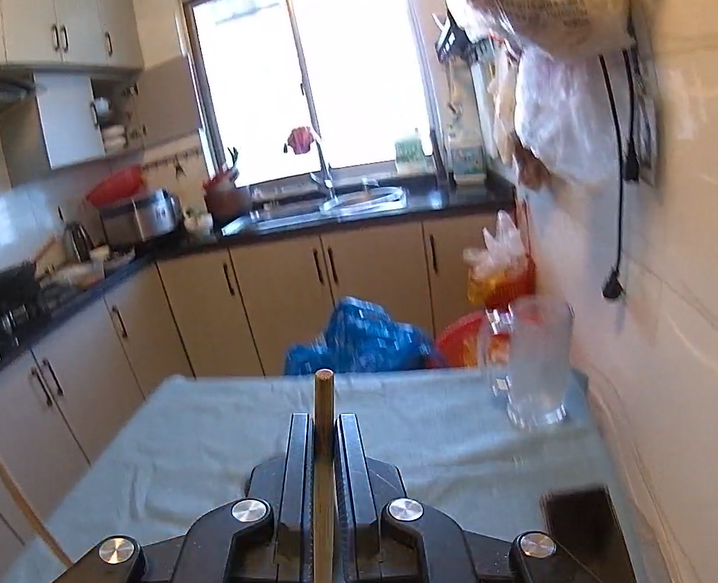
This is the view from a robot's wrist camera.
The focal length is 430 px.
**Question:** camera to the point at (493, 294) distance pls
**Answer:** The camera is 49.6 inches from the point at (493, 294).

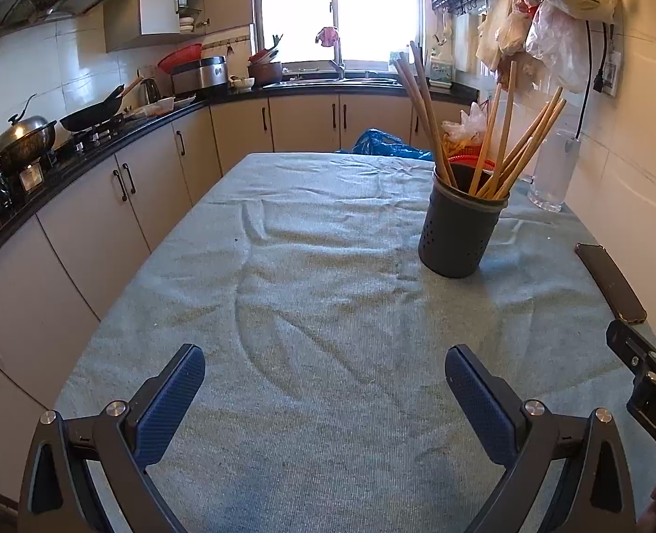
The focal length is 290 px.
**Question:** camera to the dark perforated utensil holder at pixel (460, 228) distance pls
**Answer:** The camera is 9.8 inches from the dark perforated utensil holder at pixel (460, 228).

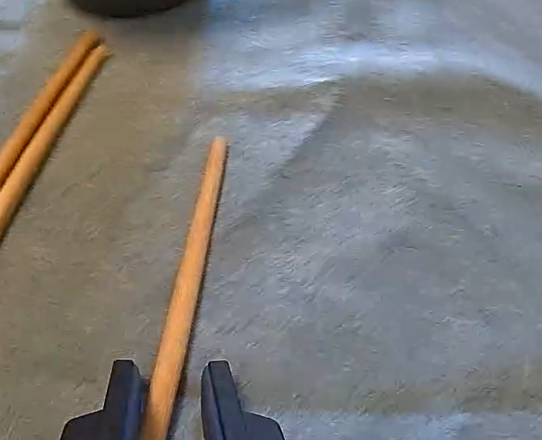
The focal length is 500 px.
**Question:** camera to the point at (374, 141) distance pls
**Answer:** The camera is 6.5 inches from the point at (374, 141).

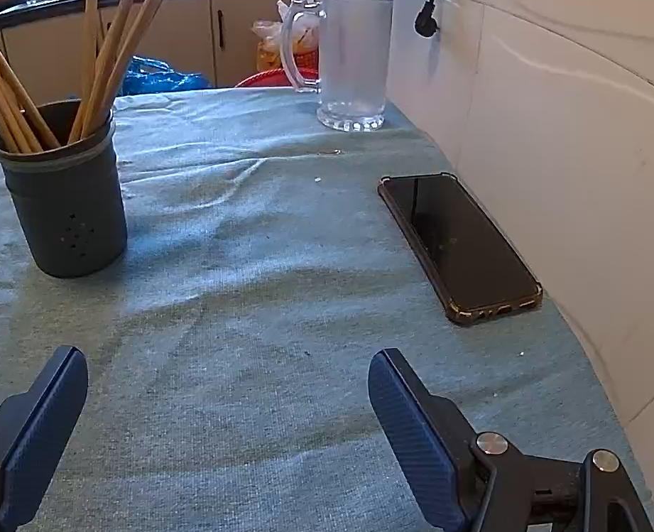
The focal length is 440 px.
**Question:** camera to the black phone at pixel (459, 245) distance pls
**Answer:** The camera is 12.6 inches from the black phone at pixel (459, 245).

